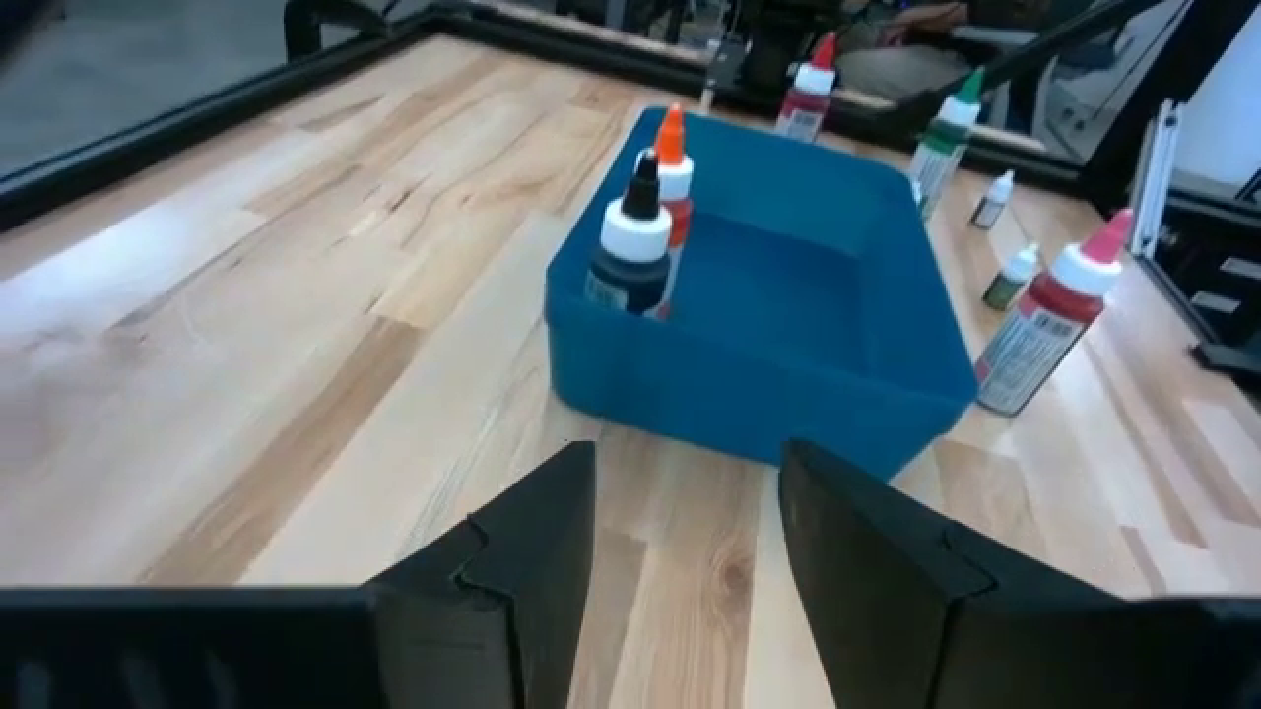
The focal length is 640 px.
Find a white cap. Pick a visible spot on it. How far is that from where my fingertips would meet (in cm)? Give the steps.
Where the fingertips would meet: pixel (694, 472), depth ≈ 11.0 cm
White cap: pixel (633, 237), depth ≈ 25.0 cm
Forward = object depth - fingertip depth = 25.0 - 11.0 = 14.0 cm
Right of the fingertips ≈ -1.1 cm
Down from the fingertips ≈ -6.7 cm
Distance = √(forward² + right² + down²) = √(14.0² + (-1.1)² + (-6.7)²) = 15.6 cm
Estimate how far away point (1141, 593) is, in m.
0.28
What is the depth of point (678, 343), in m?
0.26
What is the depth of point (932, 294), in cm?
32.6
